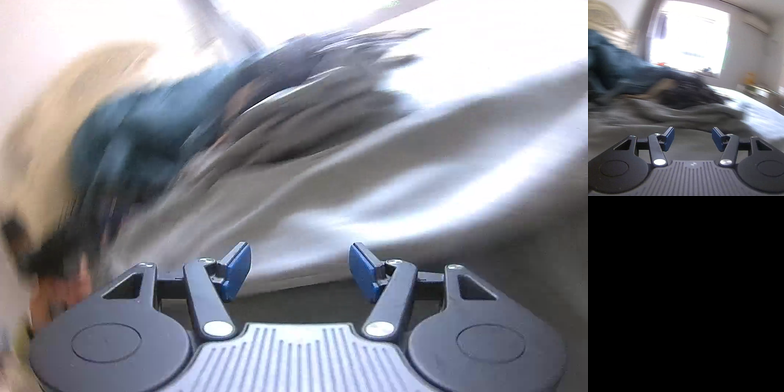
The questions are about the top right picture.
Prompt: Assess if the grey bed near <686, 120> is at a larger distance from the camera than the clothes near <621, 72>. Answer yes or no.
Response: No.

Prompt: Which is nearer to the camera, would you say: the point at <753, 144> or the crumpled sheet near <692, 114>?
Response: The point at <753, 144> is closest.

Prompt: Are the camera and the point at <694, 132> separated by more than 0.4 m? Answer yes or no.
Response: No.

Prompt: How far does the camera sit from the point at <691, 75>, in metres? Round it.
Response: The point at <691, 75> sits about 0.69 m away.

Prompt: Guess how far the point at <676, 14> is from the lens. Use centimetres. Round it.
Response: Close to 225 cm.

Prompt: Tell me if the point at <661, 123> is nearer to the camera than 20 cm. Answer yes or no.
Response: No.

